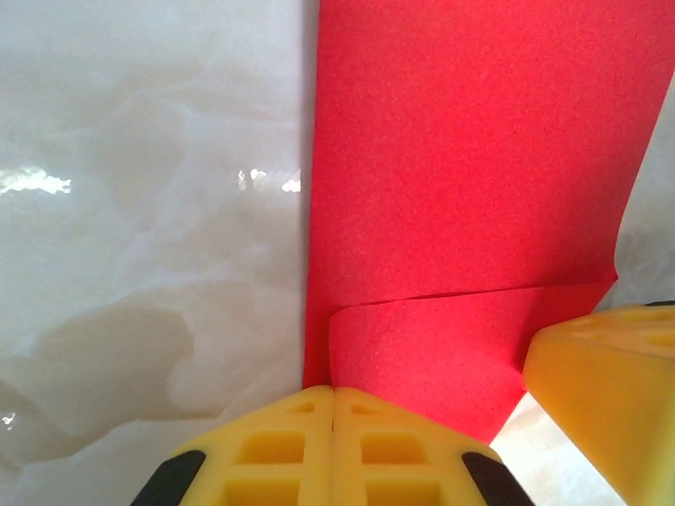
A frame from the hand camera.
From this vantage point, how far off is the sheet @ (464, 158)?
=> 3.6 in
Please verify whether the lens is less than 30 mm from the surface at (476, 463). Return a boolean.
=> False
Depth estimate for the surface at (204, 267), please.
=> 3.1 in
